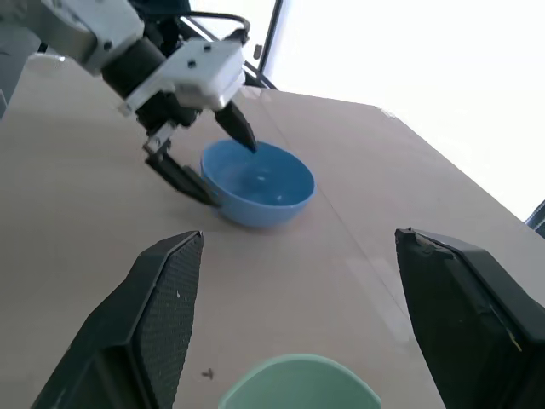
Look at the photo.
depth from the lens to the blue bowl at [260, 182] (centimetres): 42
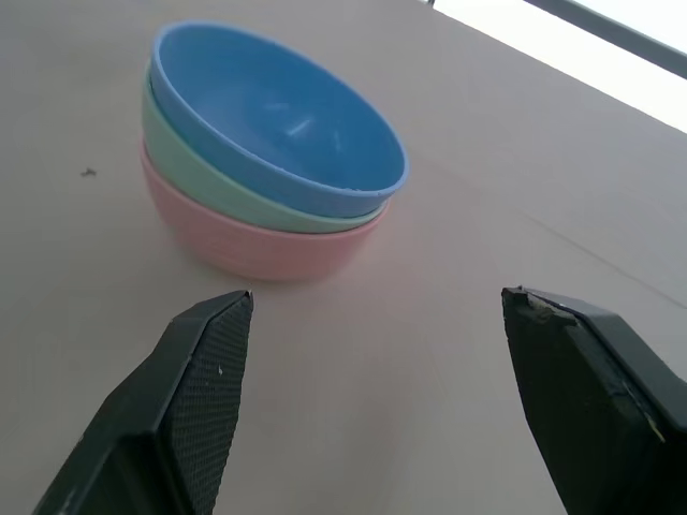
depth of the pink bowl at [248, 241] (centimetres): 20
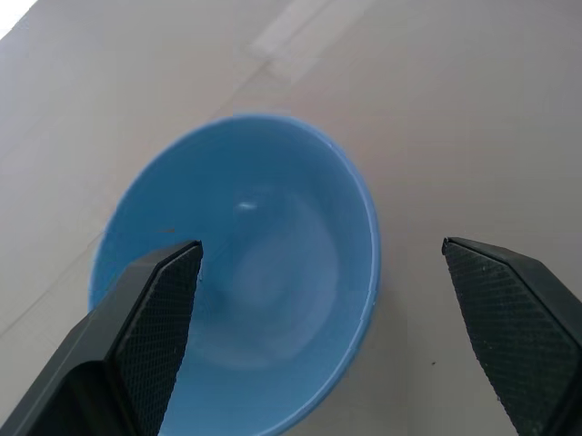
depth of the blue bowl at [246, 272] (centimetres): 20
